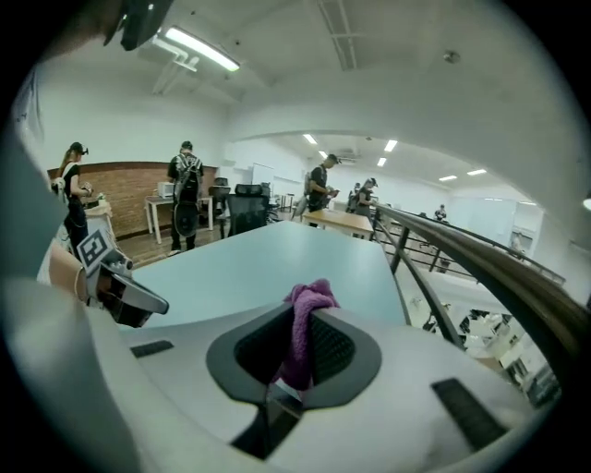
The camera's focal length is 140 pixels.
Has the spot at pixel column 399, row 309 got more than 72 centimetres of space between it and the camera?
no

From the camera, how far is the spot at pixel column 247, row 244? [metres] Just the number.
0.692

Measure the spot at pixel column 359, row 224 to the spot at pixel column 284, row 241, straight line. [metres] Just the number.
1.157

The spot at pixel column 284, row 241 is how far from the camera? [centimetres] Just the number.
80.0

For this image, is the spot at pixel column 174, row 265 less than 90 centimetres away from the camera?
yes

